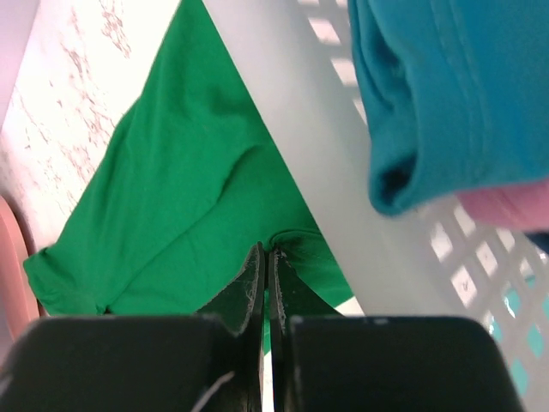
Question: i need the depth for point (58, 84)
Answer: 36.5 centimetres

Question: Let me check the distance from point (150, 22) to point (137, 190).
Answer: 13.7 centimetres

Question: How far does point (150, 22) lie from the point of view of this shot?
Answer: 24.9 centimetres

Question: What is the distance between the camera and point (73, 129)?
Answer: 36.9 centimetres

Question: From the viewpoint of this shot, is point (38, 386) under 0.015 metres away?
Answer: No

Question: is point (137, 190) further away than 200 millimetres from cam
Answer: Yes

